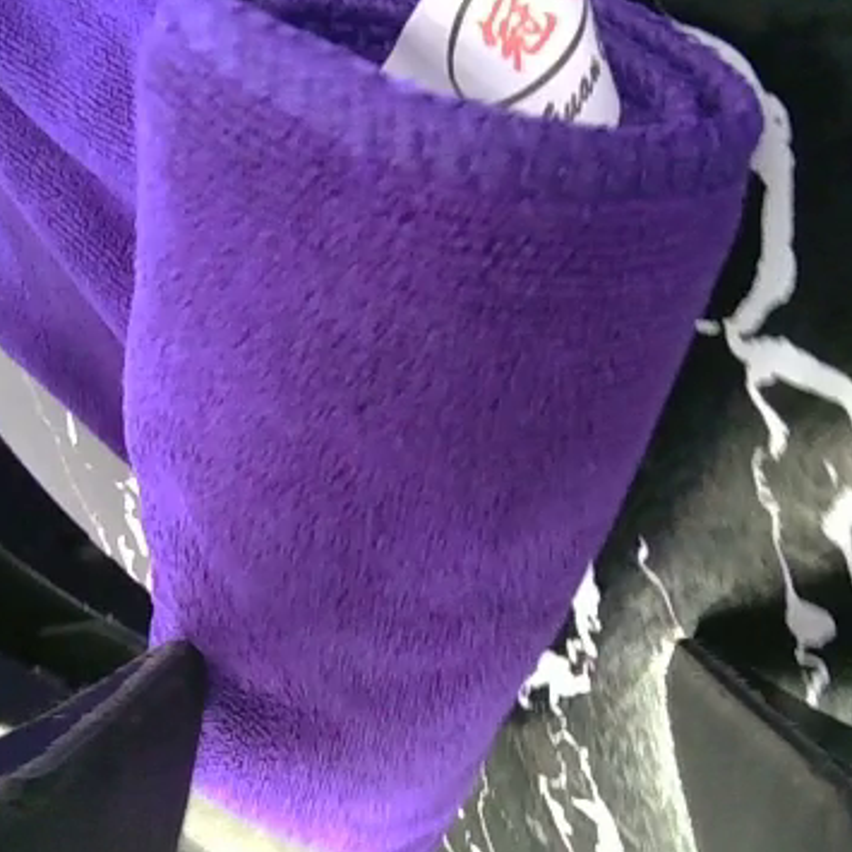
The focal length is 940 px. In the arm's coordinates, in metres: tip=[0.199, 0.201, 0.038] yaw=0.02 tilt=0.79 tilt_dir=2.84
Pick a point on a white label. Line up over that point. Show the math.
White label: pixel (500, 32)
Going straight down, the gripper lands at: (432, 663)
Offset right in the picture ≈ 0.015 m
Offset up in the picture ≈ 0.092 m
Picture right, in the arm's axes = (cos(yaw), sin(yaw)) = (cos(0.02), sin(0.02)) = (1.000, 0.020)
Picture up, in the arm's axes = (-sin(yaw), cos(yaw)) = (-0.020, 1.000)
Move = offset right × picture right + offset up × picture up = 0.015 × (1.000, 0.020) + 0.092 × (-0.020, 1.000) = (0.013, 0.092) m
Goal = tip + move = (0.199, 0.201) + (0.013, 0.092) = (0.212, 0.293) m
Distance to move = √(0.013² + 0.092²) = 0.093 m
Already lined up (within 0.02 m)? 0.093 ≥ 0.02, so no
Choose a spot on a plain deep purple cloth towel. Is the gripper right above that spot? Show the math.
Plain deep purple cloth towel: pixel (390, 313)
Going straight down, the gripper lands at: (432, 663)
Offset right in the picture ≈ 0.016 m (measured in the arm's xy plane; from this camera angle, the point appears left of the landing spot)
Offset up in the picture ≈ 0.070 m
Picture right, in the arm's axes = (cos(yaw), sin(yaw)) = (cos(0.02), sin(0.02)) = (1.000, 0.020)
Picture up, in the arm's axes = (-sin(yaw), cos(yaw)) = (-0.020, 1.000)
Move = offset right × picture right + offset up × picture up = 0.016 × (1.000, 0.020) + 0.070 × (-0.020, 1.000) = (0.015, 0.070) m
Goal = tip + move = (0.199, 0.201) + (0.015, 0.070) = (0.214, 0.271) m
Distance to move = √(0.015² + 0.070²) = 0.072 m
Lined up (within 0.02 m)? 0.072 ≥ 0.02, so no
